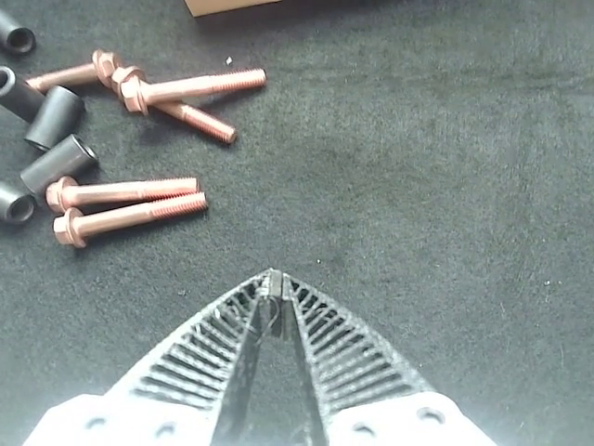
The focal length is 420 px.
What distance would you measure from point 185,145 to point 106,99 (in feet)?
0.190

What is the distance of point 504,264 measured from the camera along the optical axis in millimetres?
200

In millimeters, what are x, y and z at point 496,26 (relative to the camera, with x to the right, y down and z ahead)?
(115, -108, 240)

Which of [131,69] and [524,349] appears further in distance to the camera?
[131,69]

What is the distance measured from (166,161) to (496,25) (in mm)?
201

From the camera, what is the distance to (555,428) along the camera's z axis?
176 mm

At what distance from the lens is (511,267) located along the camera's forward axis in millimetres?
199

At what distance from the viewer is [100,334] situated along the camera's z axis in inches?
8.27

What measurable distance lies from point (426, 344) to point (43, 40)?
284 mm

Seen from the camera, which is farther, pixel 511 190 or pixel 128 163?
pixel 128 163

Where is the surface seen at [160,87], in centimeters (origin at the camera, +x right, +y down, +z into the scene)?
(-7.1, -6.9, 22.6)

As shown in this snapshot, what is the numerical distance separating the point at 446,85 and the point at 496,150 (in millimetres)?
46

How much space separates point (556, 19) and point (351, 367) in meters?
0.246

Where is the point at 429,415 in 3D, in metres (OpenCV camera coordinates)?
(0.025, 0.036, 0.077)

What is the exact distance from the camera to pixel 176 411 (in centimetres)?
7.7

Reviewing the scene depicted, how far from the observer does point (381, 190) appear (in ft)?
0.715

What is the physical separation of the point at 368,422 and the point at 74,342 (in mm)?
183

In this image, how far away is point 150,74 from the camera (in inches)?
9.96

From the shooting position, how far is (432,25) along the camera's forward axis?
0.244 m

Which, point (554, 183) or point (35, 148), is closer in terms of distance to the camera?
point (554, 183)

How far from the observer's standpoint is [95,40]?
0.263 metres
